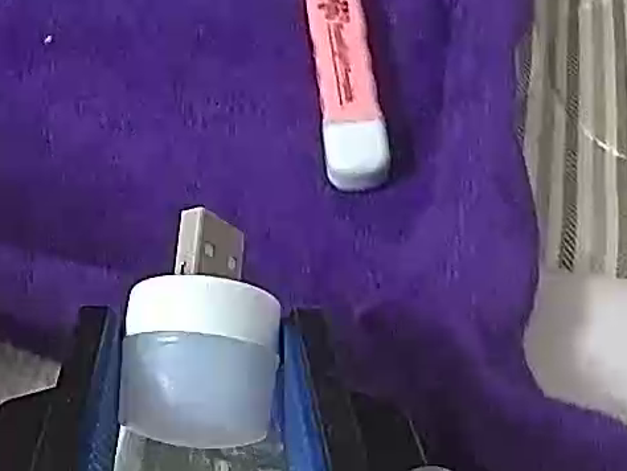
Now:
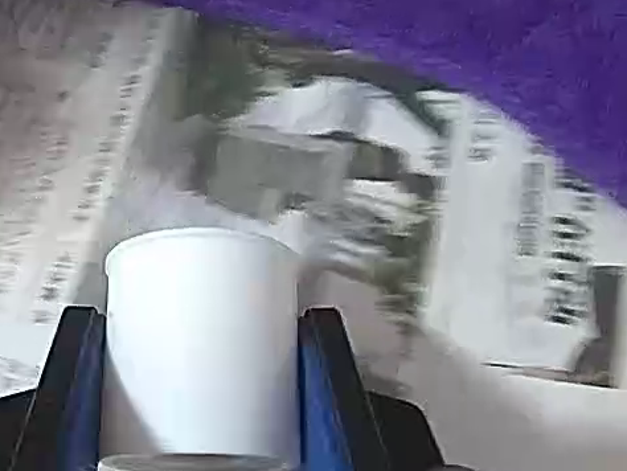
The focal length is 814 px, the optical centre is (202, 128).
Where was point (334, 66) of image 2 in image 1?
[273, 460]
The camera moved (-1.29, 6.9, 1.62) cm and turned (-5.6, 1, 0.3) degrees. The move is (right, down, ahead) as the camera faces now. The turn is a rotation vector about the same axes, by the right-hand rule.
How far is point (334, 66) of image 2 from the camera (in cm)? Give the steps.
In image 1: (273, 460)
Lens distortion: too large to triangulate
Depth: about 16.0 cm
